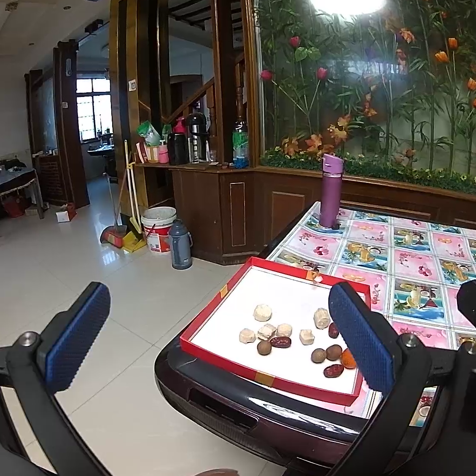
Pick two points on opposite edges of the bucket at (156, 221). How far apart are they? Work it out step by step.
Actual size ~ 38.7 cm
Edges: (158, 207), (158, 252)
Size in pixels = 252 - 207 = 45 px
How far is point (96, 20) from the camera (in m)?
2.233
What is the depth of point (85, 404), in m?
0.798
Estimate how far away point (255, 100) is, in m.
1.599
